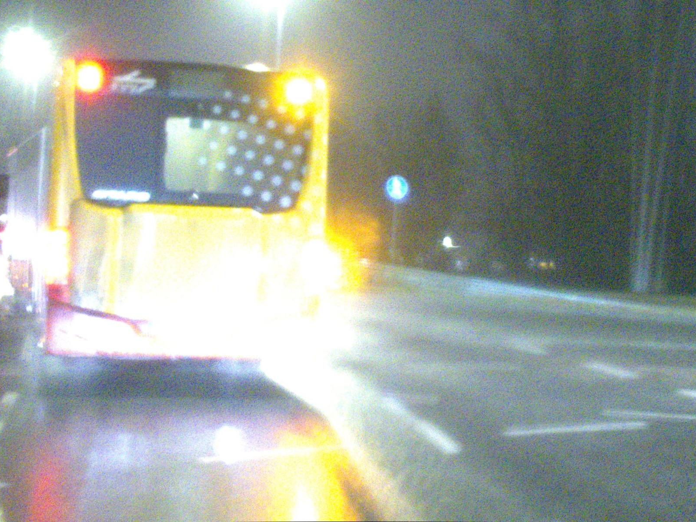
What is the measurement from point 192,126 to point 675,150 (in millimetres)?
31251

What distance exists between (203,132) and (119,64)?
91 cm

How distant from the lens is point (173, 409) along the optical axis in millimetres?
12829

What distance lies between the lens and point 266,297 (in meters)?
13.1

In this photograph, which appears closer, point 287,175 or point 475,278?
point 287,175

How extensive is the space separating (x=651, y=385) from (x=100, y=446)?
21.8 feet

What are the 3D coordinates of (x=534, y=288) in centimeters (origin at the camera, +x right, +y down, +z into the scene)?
(385, 56, 3083)

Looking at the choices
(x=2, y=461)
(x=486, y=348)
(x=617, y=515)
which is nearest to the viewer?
(x=617, y=515)

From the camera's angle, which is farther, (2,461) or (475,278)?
(475,278)

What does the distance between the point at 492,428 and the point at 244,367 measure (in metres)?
2.32

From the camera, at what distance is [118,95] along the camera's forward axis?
41.9 feet

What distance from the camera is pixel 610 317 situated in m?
28.6

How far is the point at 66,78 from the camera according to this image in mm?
12568

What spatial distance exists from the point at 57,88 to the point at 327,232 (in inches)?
104

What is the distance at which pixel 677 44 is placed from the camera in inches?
1667

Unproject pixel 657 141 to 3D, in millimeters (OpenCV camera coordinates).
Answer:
(8798, -3368, 42377)

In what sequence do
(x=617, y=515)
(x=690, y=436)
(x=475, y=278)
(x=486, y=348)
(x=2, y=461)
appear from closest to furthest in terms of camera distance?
(x=617, y=515), (x=2, y=461), (x=690, y=436), (x=486, y=348), (x=475, y=278)

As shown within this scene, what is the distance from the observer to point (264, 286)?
13055 millimetres

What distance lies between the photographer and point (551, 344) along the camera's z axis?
21.4 m

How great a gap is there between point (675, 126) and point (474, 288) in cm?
1336

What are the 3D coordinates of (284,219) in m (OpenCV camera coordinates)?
(-0.56, -0.36, 13.11)

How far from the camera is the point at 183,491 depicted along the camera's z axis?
507 inches

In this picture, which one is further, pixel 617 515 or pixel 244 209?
pixel 244 209
